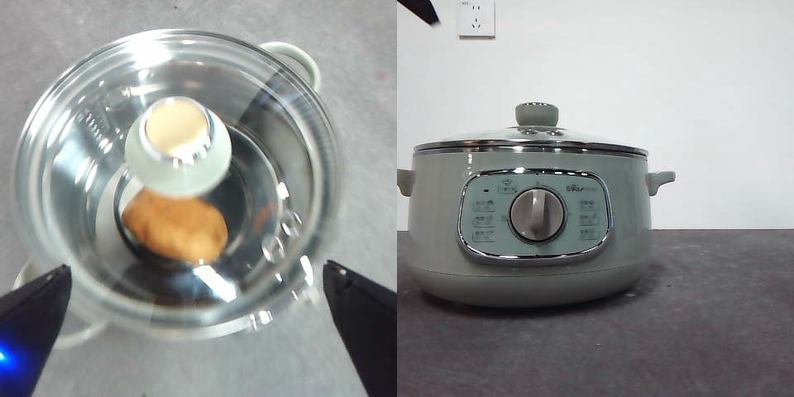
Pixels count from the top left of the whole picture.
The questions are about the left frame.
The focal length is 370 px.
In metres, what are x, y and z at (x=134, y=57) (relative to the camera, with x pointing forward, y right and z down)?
(0.314, -0.053, -0.118)

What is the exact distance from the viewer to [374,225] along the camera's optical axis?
41.5 cm

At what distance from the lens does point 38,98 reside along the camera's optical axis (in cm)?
46.3

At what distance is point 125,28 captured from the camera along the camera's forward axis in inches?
19.52

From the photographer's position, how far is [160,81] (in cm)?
33.1

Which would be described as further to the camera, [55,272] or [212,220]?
[212,220]

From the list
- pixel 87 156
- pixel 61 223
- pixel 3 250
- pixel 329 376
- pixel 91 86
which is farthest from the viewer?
pixel 3 250

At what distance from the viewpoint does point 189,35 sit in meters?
0.31

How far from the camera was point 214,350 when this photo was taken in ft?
1.23

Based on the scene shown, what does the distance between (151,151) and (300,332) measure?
26.0 centimetres

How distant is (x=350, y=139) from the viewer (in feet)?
1.47

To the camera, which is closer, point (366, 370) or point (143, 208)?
point (366, 370)

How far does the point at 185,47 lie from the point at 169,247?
168mm

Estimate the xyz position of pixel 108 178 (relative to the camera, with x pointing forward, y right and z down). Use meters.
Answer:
(0.380, -0.091, -0.021)

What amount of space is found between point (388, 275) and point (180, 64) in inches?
11.89

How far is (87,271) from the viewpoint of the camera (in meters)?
0.27

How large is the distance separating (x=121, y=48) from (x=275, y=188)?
18.7 centimetres
